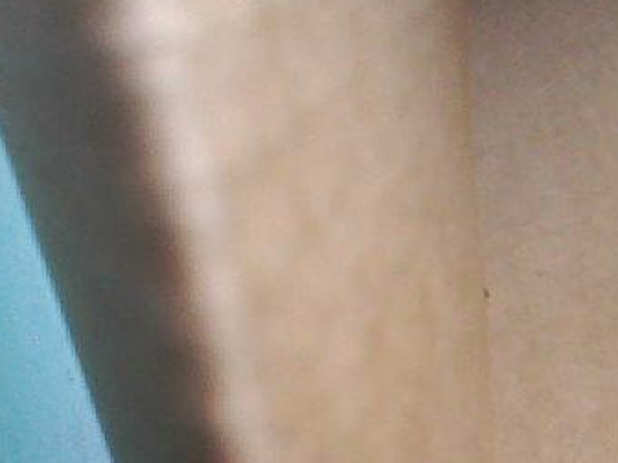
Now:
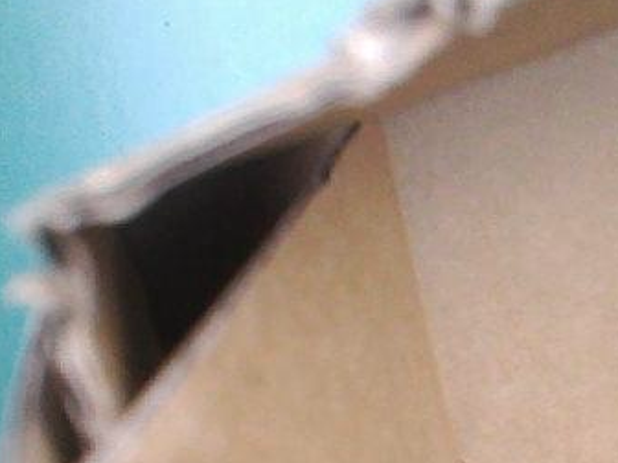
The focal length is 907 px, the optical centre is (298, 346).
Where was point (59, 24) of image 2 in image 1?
[1, 229]
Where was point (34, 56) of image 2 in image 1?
out of view
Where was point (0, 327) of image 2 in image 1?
out of view
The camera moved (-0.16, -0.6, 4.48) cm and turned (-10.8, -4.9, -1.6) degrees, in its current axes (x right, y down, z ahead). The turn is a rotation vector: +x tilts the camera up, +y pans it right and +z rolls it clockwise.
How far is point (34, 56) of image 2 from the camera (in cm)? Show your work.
Match in image 1: out of view, so can't triangulate
Depth by eye ≈ 38.9 cm
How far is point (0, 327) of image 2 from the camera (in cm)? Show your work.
Match in image 1: out of view, so can't triangulate
Depth by eye ≈ 36.3 cm
